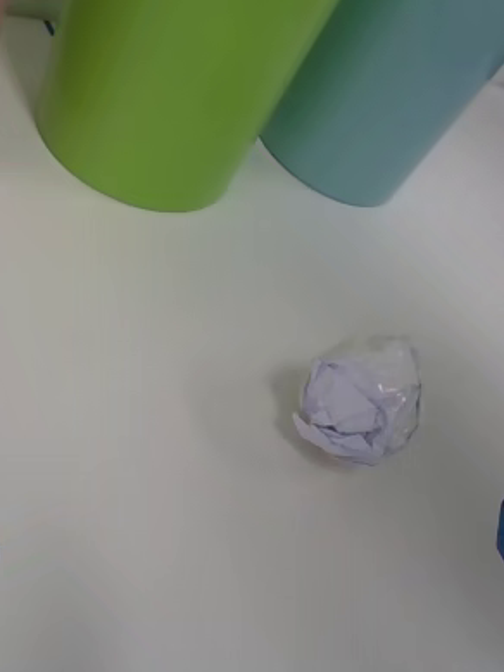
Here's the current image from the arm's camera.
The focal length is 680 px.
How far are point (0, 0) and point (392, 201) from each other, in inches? 15.5in
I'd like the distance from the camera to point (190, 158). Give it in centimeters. I'd estimate 44.4cm.
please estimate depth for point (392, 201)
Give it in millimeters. 632mm or so.
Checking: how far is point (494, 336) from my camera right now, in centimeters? 56.9cm.
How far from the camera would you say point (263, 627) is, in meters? Estimated at 0.325m.
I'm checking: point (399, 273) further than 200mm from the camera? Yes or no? Yes.
